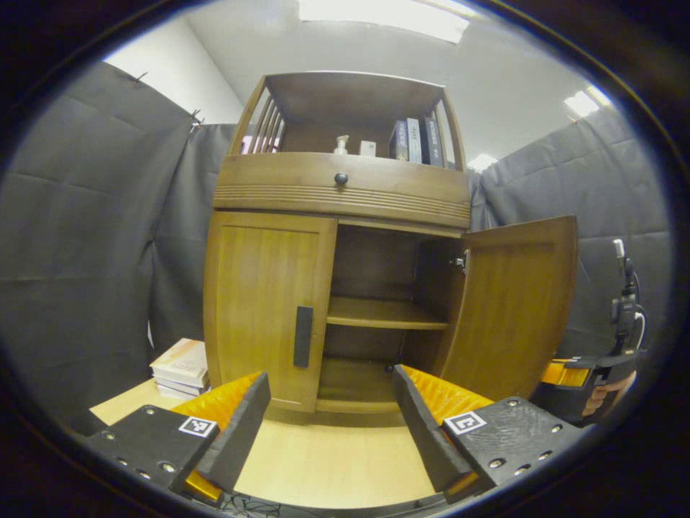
[request] Find the distance between the spot at [184, 307] and the spot at [221, 102]. Give it in inches. Leave out the unit.
[reply] 86.6
[request] which of the spot at [502, 354] and the spot at [463, 381] does the camera see from farther away
[reply] spot at [463, 381]
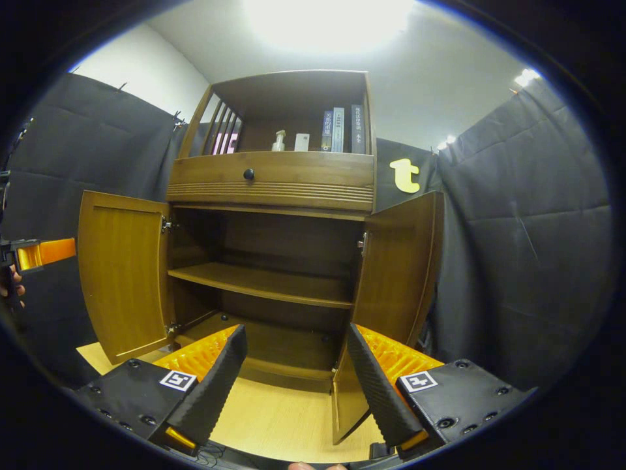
[request] Find the distance between the spot at [332, 104] and the spot at [432, 148]. Give it in inches. Leave out the unit.
[reply] 38.1
[request] which of the spot at [463, 214] and the spot at [180, 285] does the camera see from farther away
[reply] spot at [463, 214]
